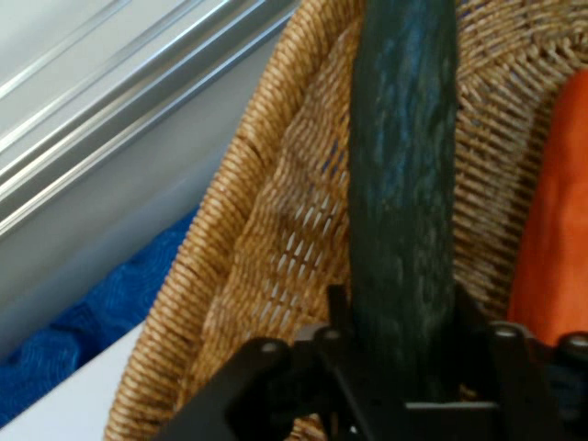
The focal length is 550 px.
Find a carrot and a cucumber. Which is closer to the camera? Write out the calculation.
Carrot: at (556, 230), depth ≈ 21.3 cm
Cucumber: at (403, 164), depth ≈ 14.0 cm
Comparison: 14.0 < 21.3
Answer: cucumber
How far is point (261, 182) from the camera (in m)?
0.201
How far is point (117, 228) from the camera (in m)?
0.478
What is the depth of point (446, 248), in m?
0.148
